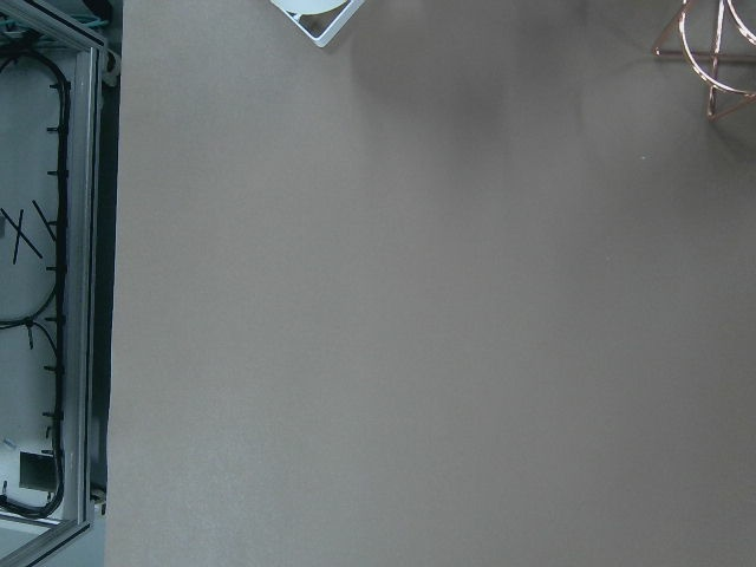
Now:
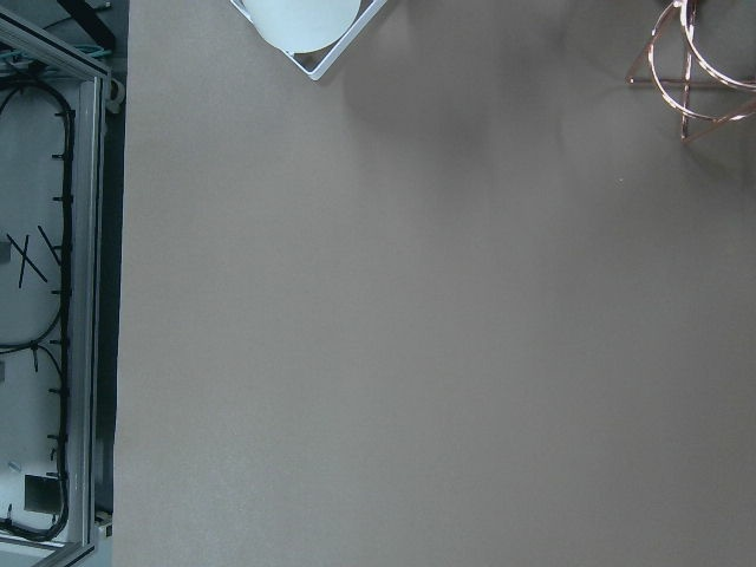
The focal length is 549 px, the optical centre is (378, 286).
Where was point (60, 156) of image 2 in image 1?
[55, 129]
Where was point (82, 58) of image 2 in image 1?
[77, 28]
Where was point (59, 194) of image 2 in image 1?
[54, 168]
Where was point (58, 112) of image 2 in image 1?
[53, 84]
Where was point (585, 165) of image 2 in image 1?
[605, 142]
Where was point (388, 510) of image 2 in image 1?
[390, 498]
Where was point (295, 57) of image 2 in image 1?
[301, 20]
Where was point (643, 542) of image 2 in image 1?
[653, 535]
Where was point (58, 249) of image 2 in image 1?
[53, 225]
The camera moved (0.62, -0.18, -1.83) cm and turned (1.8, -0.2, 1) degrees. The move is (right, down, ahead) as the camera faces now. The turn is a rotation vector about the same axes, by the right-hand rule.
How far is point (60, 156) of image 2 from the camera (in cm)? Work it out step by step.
Same point in image 1: (55, 129)
Lens distortion: small
With the camera's turn undone = (55, 129) rotated by (-1.8, 0.2, -1) degrees = (58, 153)
Shift in y = 153 - 156 = -3 px, too small to triangulate
Estimated depth ≈ 127.8 cm
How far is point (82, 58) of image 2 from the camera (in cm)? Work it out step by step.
Same point in image 1: (77, 28)
Lens distortion: small
With the camera's turn undone = (77, 28) rotated by (-1.8, 0.2, -1) degrees = (79, 54)
Shift in y = 54 - 58 = -4 px, too small to triangulate
Estimated depth ≈ 122.8 cm
